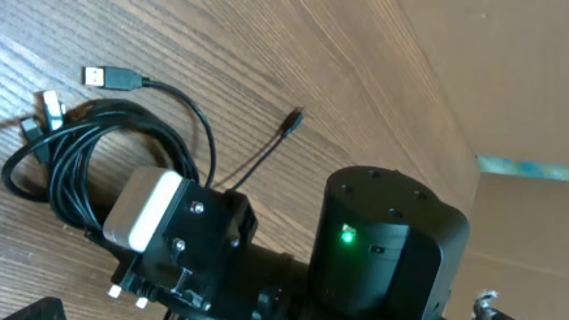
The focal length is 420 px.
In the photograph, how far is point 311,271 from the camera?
22.8 centimetres

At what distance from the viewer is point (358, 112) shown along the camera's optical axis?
0.589 metres

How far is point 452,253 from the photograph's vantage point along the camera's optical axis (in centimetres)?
19.3

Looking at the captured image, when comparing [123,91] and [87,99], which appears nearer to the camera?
[87,99]

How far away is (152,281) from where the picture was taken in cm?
20.8

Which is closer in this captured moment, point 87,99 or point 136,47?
point 87,99

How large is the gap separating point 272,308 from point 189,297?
4.6 centimetres

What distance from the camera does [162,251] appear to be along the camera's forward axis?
207 mm

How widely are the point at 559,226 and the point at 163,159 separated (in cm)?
92.2

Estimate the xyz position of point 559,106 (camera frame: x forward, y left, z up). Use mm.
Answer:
(746, -477, 94)

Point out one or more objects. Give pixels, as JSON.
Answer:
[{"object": "cables", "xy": [64, 181]}]

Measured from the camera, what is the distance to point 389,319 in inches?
8.16

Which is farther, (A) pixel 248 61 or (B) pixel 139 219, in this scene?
(A) pixel 248 61

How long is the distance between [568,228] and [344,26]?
2.394 feet

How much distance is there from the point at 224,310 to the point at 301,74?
0.315 metres

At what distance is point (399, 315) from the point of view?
20.4 cm

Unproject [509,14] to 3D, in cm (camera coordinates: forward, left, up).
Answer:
(60.4, -31.5, 20.3)

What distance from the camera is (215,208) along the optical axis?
0.242 metres
